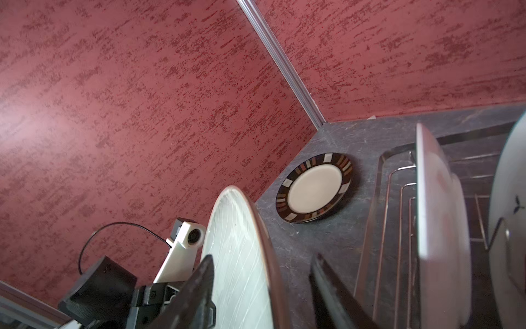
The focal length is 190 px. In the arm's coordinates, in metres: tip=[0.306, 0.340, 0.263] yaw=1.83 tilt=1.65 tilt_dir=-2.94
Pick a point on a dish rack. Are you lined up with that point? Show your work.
Dish rack: at (388, 269)
Where the gripper would land, going straight down: below the picture
Gap right in the picture ≈ 0.053 m
Gap up in the picture ≈ 0.127 m
Picture right, in the arm's axes = (cos(yaw), sin(yaw)) = (cos(1.83), sin(1.83)) = (-0.256, 0.967)
Picture up, in the arm's axes = (-sin(yaw), cos(yaw)) = (-0.967, -0.256)
Move = gap right * picture right + gap up * picture up = 0.053 * (-0.256, 0.967) + 0.127 * (-0.967, -0.256) = (-0.136, 0.019) m
Goal = tip + move = (0.306, 0.340) + (-0.136, 0.019) = (0.170, 0.359) m
Distance to move = sqrt((-0.136)^2 + 0.019^2) = 0.137 m
Lined up (within 0.02 m)? 0.137 >= 0.02, so no
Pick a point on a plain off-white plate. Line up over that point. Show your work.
Plain off-white plate: at (444, 263)
Where the gripper would land, going straight down: below the picture
Gap right in the picture ≈ 0.078 m
Gap up in the picture ≈ 0.007 m
Picture right, in the arm's axes = (cos(yaw), sin(yaw)) = (cos(1.83), sin(1.83)) = (-0.256, 0.967)
Picture up, in the arm's axes = (-sin(yaw), cos(yaw)) = (-0.967, -0.256)
Move = gap right * picture right + gap up * picture up = 0.078 * (-0.256, 0.967) + 0.007 * (-0.967, -0.256) = (-0.027, 0.074) m
Goal = tip + move = (0.306, 0.340) + (-0.027, 0.074) = (0.279, 0.414) m
Distance to move = sqrt((-0.027)^2 + 0.074^2) = 0.079 m
Lined up before the move (within 0.02 m)? 0.079 >= 0.02, so no
